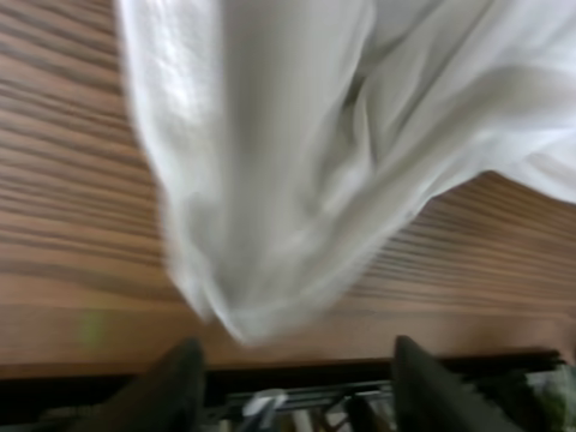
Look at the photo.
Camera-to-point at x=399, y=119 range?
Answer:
approx. 6.0 inches
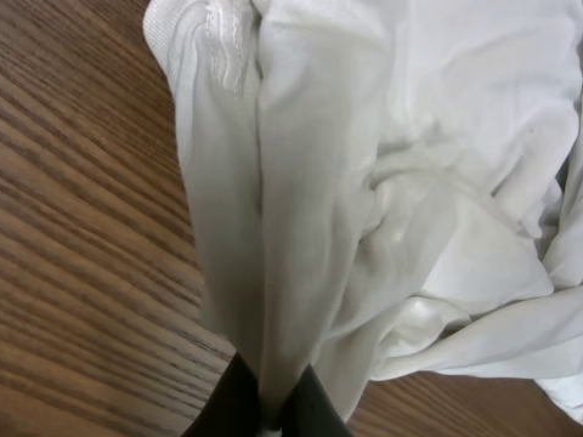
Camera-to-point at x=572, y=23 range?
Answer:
approx. 7.2 inches
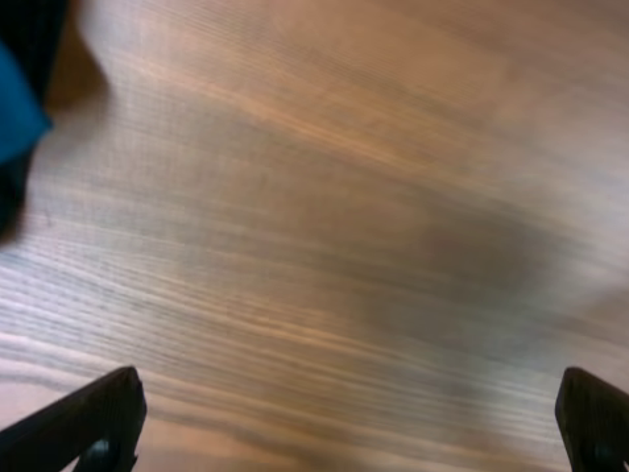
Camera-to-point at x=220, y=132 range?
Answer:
approx. 11.3 inches
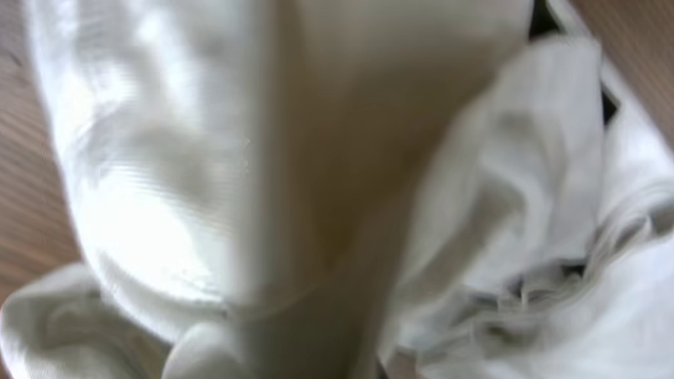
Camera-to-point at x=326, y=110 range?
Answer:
approx. 6.2 inches
